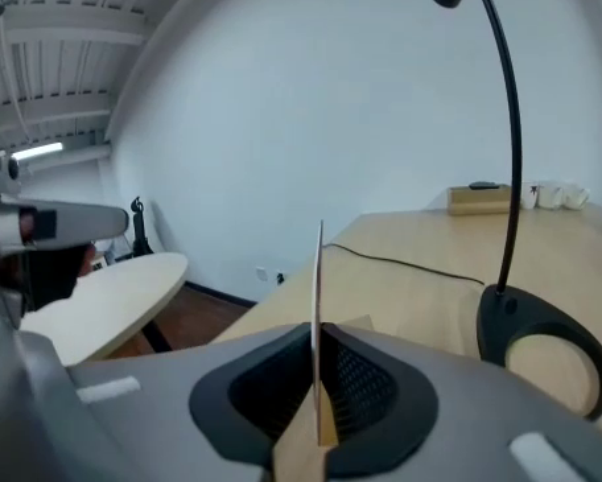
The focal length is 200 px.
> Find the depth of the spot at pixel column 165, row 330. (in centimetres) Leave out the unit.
171.4
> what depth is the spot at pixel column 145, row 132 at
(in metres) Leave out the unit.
1.681
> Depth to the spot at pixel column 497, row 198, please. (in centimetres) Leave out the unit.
46.1
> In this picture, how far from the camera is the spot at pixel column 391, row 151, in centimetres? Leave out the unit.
68.0
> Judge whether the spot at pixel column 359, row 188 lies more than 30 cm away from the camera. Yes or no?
yes
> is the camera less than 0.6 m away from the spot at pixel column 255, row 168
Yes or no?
no
